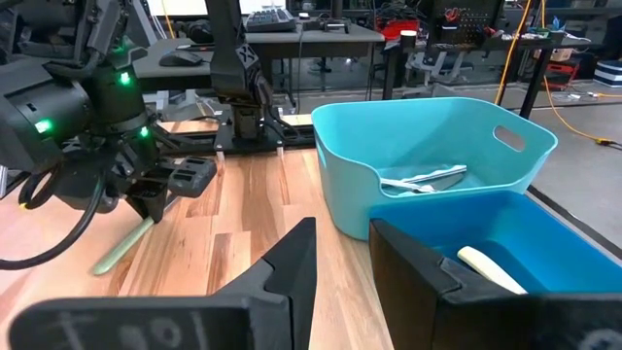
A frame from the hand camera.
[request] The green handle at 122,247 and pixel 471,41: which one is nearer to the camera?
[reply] Looks like the green handle at 122,247.
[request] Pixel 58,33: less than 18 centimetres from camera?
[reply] No
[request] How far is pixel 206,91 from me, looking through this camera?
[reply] Maybe 91.3 centimetres.
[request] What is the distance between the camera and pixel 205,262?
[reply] 35.4 centimetres from the camera.
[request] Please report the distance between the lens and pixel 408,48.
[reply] It's 210.2 centimetres away.
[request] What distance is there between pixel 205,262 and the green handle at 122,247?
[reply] Approximately 10.7 centimetres.
